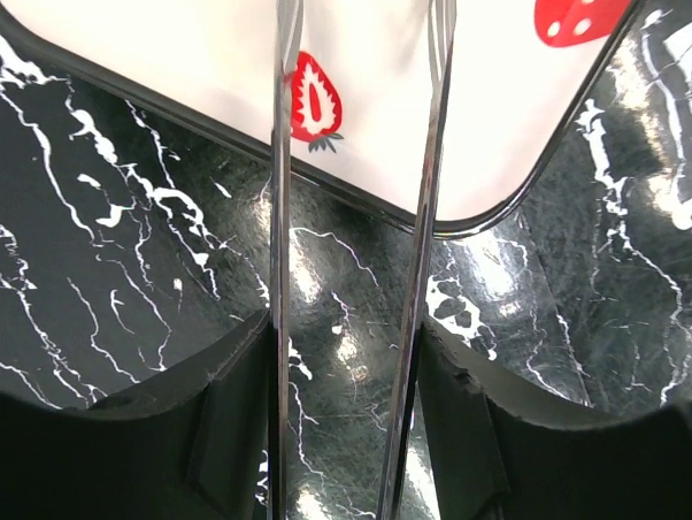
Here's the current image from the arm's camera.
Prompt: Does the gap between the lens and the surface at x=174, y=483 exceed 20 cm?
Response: No.

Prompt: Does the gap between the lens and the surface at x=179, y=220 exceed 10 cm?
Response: Yes.

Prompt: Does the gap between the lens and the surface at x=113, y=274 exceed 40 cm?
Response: No.

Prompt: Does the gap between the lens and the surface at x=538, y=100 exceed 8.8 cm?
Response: Yes.

